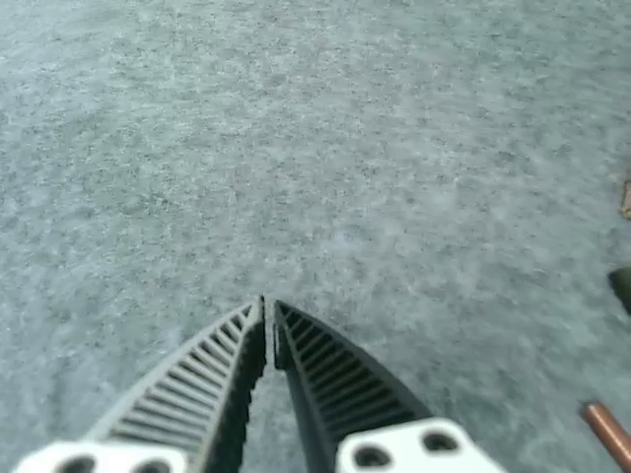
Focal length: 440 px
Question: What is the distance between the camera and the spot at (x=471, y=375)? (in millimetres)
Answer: 170 millimetres.

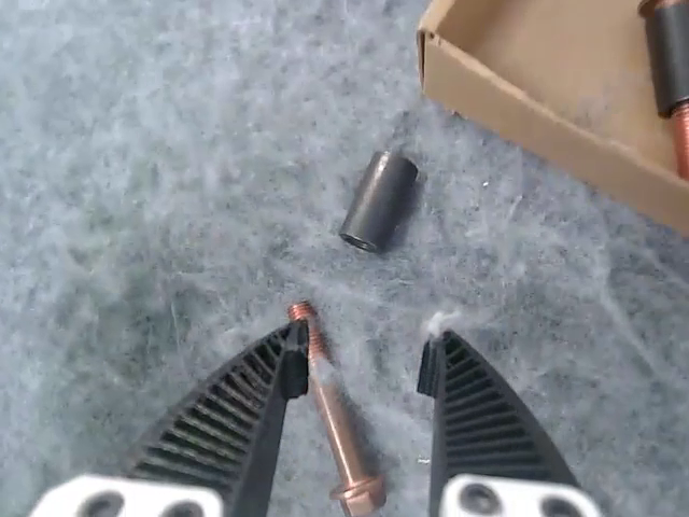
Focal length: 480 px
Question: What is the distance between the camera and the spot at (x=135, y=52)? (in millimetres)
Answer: 226 millimetres.

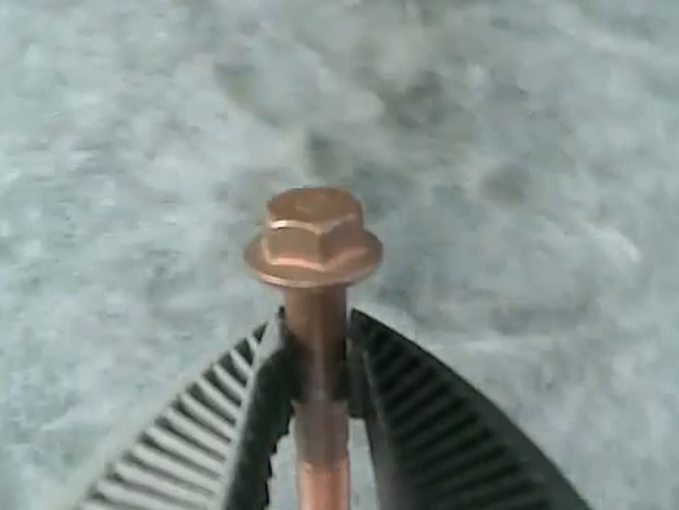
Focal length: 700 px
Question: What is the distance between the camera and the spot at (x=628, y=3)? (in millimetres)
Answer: 177 millimetres.

